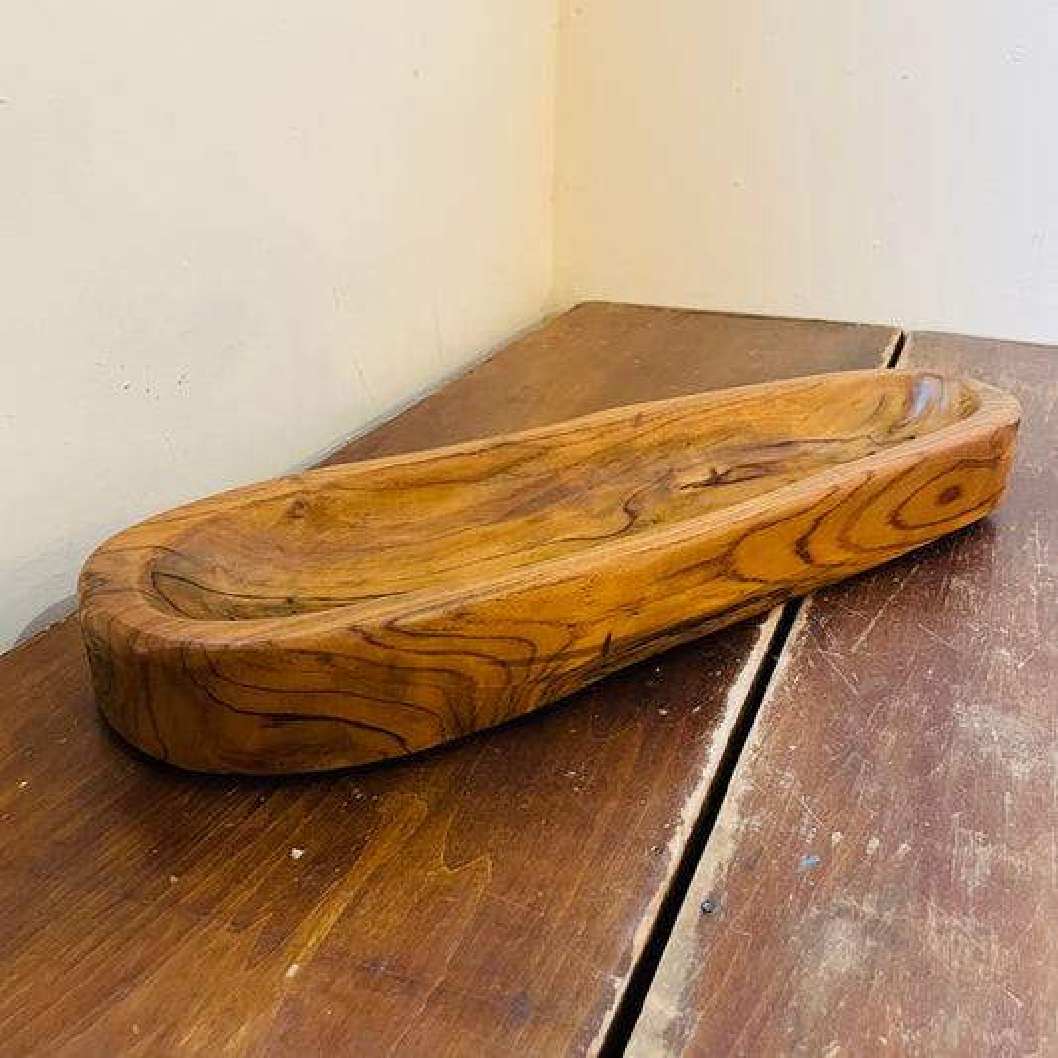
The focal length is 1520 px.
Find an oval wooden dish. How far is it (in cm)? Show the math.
Pixel: (511, 562)
Opposite edges: (98, 673), (1011, 427)
Size in pixels = sqrt((1011 - 98)^2 + (673 - 427)^2) = 946 px
Real size ≈ 42.0 cm
Distance = focal length * real size / size in pixels = 1520 * 42.0 / 946 = 67.5 cm
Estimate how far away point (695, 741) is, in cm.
62.4
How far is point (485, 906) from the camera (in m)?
0.55
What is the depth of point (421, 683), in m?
0.59
